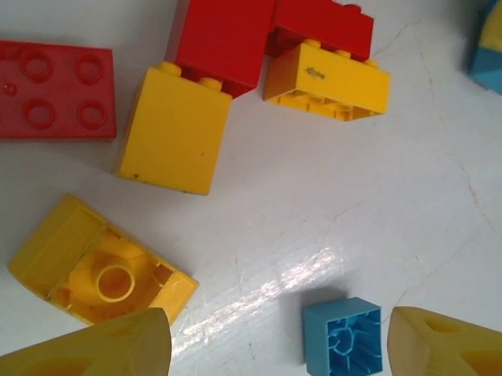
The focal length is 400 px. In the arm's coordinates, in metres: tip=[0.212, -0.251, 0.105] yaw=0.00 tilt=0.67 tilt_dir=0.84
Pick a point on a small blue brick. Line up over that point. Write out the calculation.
Small blue brick: pixel (343, 341)
Where the gripper would land: (193, 275)
Error right in the picture ≈ 0.076 m
Error up in the picture ≈ -0.042 m
Picture right, in the arm's axes = (cos(yaw), sin(yaw)) = (cos(0.00), sin(0.00)) = (1.000, 0.000)
Picture up, in the arm's axes = (-sin(yaw), cos(yaw)) = (0.000, 1.000)
Move = error right × picture right + error up × picture up = 0.076 × (1.000, 0.000) + (-0.042) × (0.000, 1.000) = (0.076, -0.042) m
Target = tip + move = (0.212, -0.251) + (0.076, -0.042) = (0.288, -0.293) m
Length of the move = √(0.076² + (-0.042)²) = 0.087 m
Lined up already (within 0.02 m)? 0.087 ≥ 0.02, so no
